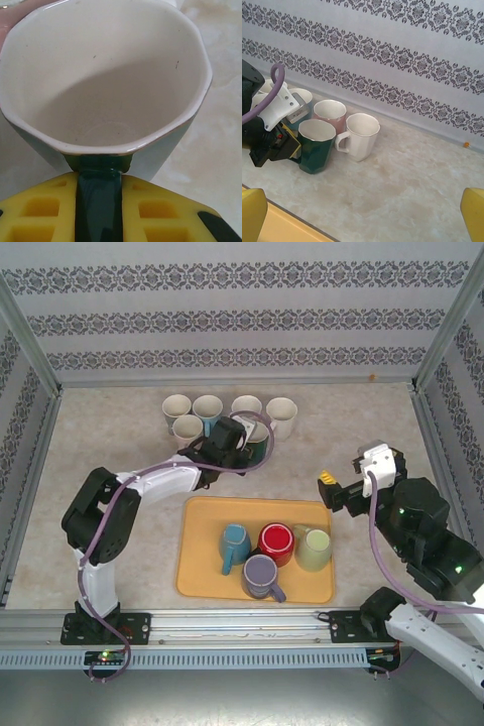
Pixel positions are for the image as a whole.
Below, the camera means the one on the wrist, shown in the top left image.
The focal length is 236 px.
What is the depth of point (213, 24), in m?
0.239
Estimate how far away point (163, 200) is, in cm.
7.0
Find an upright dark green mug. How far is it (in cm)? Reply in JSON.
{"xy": [102, 68], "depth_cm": 13.7}
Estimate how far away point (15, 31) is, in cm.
10.1
